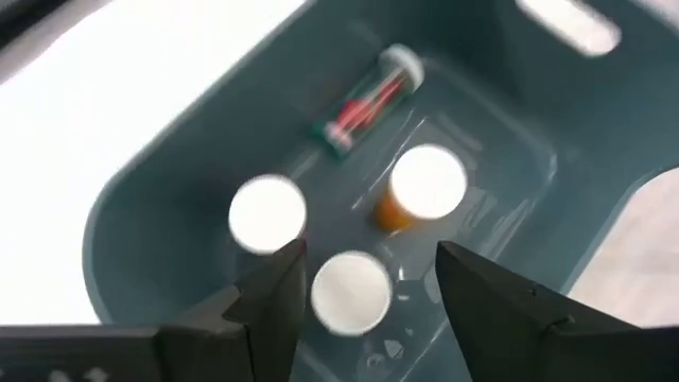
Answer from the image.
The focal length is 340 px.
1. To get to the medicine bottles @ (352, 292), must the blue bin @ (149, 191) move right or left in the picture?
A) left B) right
B
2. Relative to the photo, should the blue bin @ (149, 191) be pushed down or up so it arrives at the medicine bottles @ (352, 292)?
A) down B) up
A
